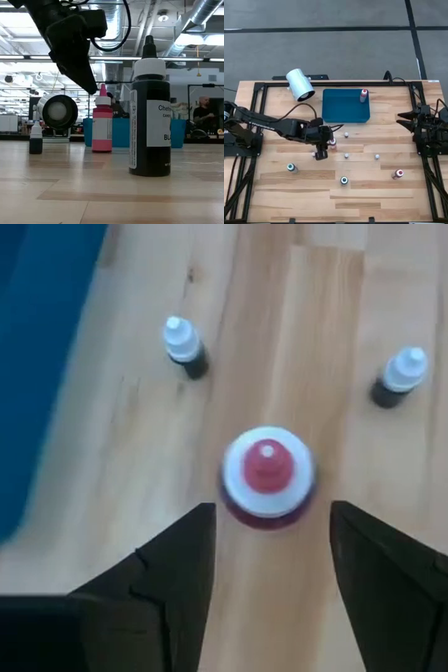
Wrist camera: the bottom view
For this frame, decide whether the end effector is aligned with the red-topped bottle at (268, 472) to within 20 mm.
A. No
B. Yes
B.
